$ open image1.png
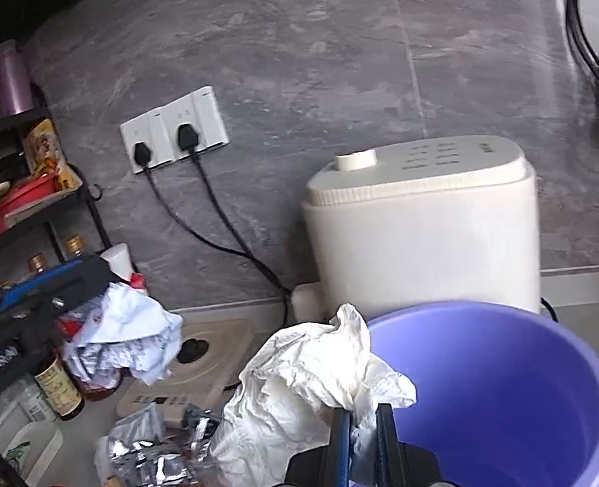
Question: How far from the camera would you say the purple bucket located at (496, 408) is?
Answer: around 10.6 inches

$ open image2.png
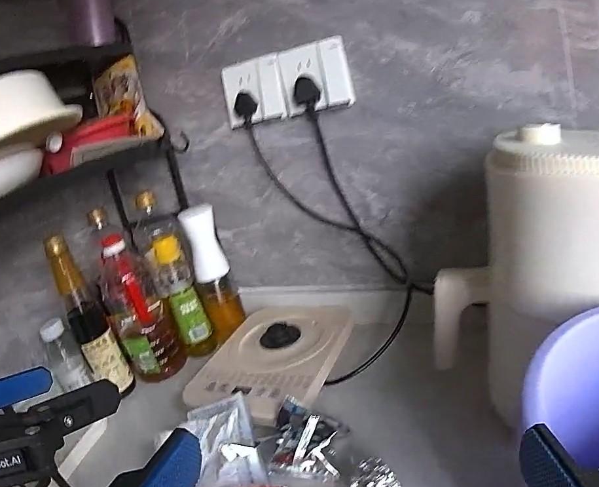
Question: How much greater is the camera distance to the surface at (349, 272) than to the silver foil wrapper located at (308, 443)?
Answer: around 9.3 inches

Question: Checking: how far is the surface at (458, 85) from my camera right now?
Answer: around 16.3 inches

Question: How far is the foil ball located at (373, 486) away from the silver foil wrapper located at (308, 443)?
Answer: around 3.2 inches

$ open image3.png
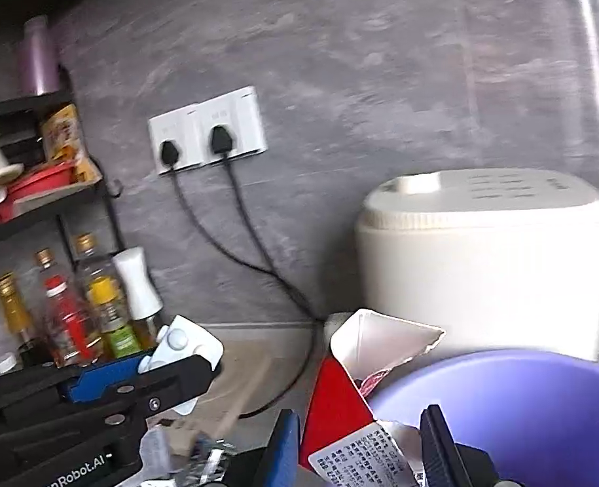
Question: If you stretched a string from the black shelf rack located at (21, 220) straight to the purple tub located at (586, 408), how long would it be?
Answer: around 24.7 inches

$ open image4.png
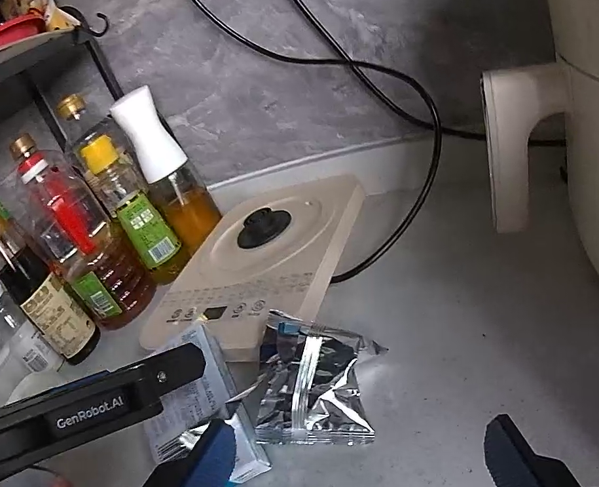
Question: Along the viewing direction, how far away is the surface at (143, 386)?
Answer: around 5.4 inches

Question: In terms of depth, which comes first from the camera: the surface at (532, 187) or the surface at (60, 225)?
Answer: the surface at (532, 187)

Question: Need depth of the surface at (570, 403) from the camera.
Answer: around 6.1 inches

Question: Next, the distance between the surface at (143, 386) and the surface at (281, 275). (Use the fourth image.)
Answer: around 7.1 inches

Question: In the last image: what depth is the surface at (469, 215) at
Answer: around 12.5 inches

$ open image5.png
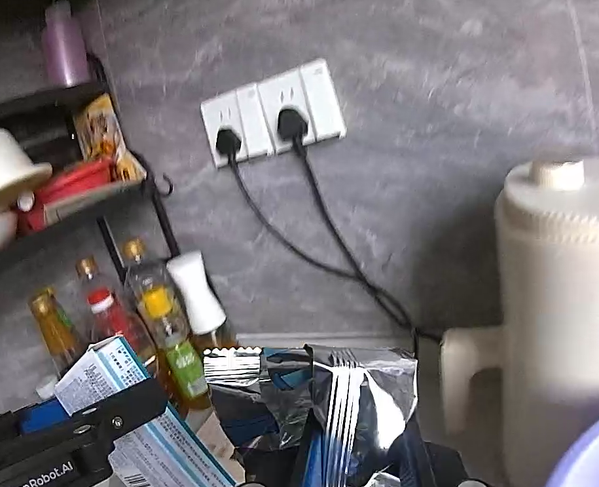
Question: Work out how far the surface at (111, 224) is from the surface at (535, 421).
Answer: around 25.8 inches

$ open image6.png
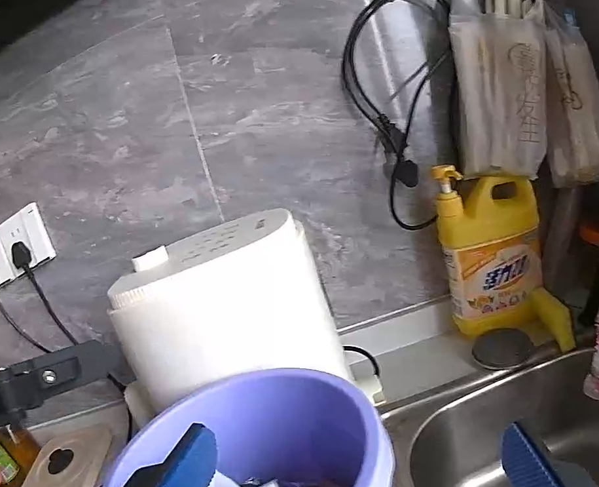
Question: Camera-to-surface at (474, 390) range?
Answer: around 16.9 inches

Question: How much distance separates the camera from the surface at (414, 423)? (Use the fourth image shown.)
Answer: around 7.4 inches

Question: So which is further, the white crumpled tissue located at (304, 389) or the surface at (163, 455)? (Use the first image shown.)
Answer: the surface at (163, 455)

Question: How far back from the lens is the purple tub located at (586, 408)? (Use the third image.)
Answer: around 7.6 inches

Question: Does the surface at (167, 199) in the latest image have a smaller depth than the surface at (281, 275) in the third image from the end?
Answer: no

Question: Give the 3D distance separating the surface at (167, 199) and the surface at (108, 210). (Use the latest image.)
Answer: around 3.5 inches

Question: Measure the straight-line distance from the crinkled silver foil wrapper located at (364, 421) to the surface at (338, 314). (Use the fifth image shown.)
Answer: around 16.8 inches

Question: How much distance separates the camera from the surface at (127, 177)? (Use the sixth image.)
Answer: around 20.0 inches

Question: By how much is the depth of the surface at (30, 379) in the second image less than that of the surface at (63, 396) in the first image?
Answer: 13.2 inches

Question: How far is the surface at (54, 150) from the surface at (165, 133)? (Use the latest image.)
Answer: around 6.8 inches

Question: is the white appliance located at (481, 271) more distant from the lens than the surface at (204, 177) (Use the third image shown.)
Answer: no

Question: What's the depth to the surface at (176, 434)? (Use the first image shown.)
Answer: around 16.8 inches

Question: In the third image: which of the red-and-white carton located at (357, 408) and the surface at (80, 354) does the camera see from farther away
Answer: the surface at (80, 354)

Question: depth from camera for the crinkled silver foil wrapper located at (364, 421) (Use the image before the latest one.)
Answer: around 3.7 inches

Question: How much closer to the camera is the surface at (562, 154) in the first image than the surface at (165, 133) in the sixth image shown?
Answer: 3.3 inches

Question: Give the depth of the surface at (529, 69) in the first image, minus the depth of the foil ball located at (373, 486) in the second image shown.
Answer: 5.3 inches

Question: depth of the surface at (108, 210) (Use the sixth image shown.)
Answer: around 20.3 inches

